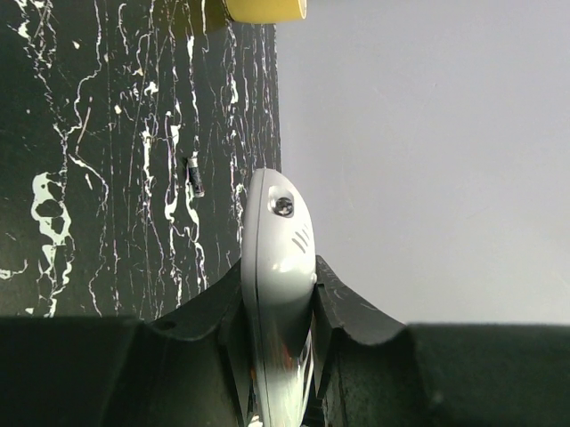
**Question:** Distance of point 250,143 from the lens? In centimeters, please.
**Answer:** 56.0

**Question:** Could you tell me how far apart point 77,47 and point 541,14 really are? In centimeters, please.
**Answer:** 84.0

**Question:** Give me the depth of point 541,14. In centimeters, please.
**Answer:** 68.2

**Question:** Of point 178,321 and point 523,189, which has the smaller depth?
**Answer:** point 178,321

